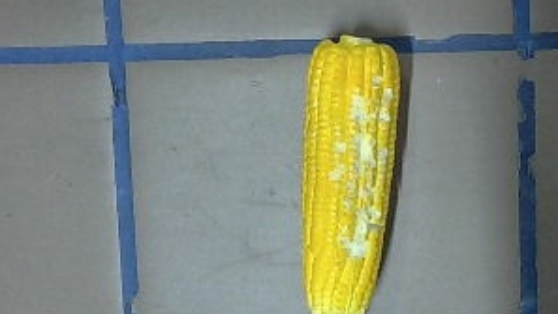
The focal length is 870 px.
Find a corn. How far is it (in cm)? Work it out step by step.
Position in the image: (354, 85)
Endpoints: (302, 194), (388, 200)
Apparent size = √((388 − 302)² + (200 − 194)²) = 86 px
Real size ≈ 4.7 cm
Distance = focal length × real size ÷ apparent size = 870 × 4.7 ÷ 86 = 47.5 cm
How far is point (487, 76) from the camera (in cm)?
50.3
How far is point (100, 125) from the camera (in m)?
0.515
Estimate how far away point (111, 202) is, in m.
0.520
